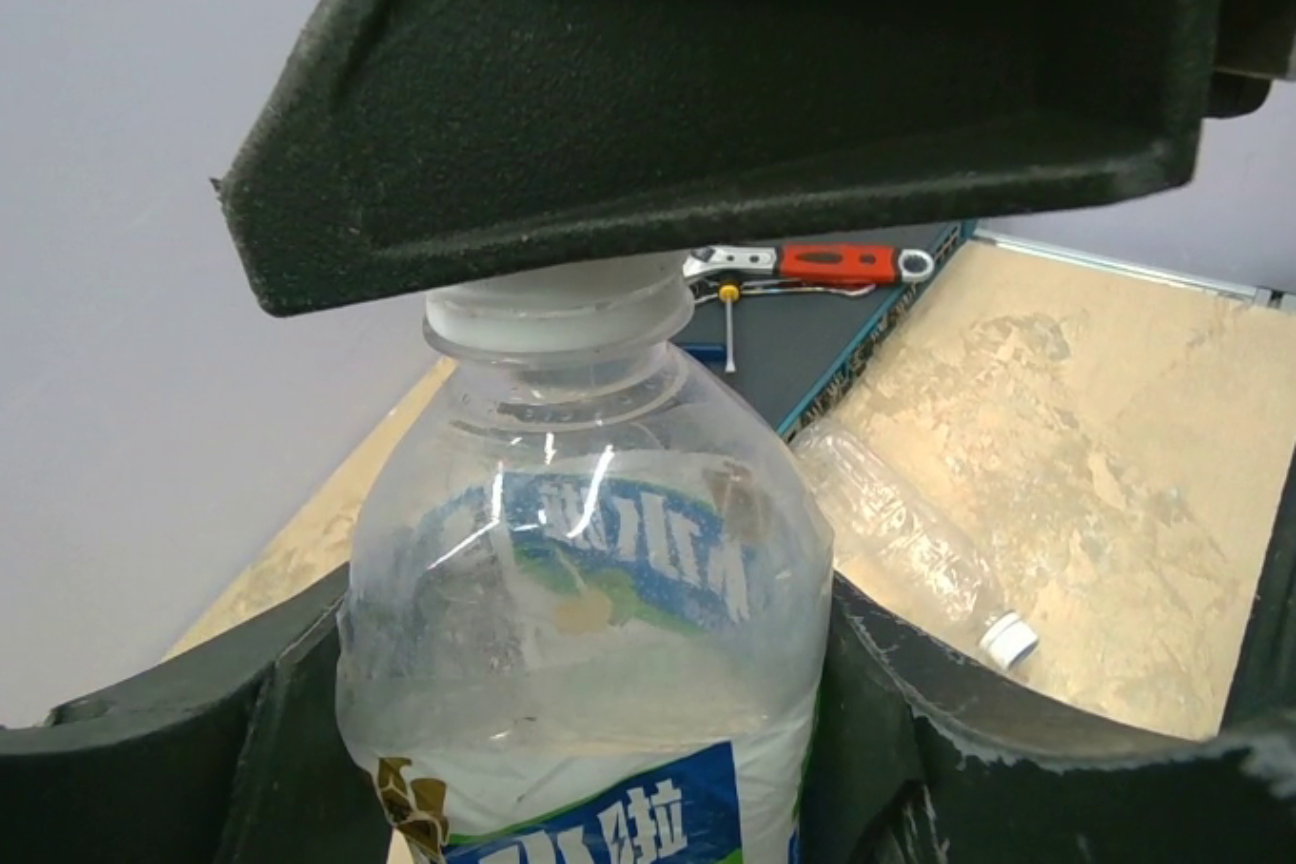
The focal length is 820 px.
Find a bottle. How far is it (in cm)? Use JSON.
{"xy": [585, 613], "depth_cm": 9.3}
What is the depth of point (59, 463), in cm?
57.9
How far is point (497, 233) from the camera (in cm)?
7.3
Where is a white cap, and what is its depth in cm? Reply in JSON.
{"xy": [585, 305], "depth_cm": 8.8}
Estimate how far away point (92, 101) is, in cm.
52.6
